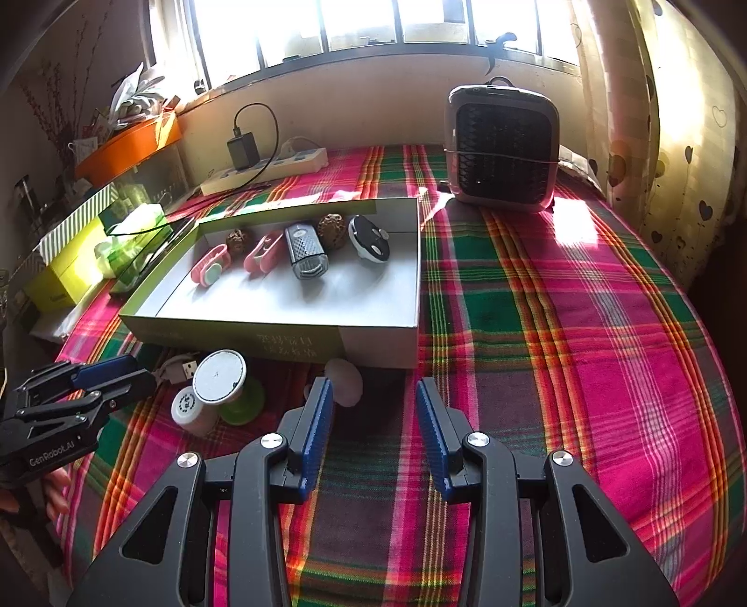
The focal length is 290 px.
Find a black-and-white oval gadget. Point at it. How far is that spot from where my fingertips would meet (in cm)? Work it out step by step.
Where the fingertips would meet: at (373, 392), depth ≈ 12.9 cm
Black-and-white oval gadget: at (369, 238), depth ≈ 21.4 cm
Forward = object depth − fingertip depth = 21.4 − 12.9 = 8.5 cm
Right of the fingertips ≈ -0.3 cm
Down from the fingertips ≈ -9.3 cm
Total distance = √(forward² + right² + down²) = √(8.5² + (-0.3)² + (-9.3)²) = 12.6 cm
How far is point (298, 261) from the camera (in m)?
0.21
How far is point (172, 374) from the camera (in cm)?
16.4
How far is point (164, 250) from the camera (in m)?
0.30
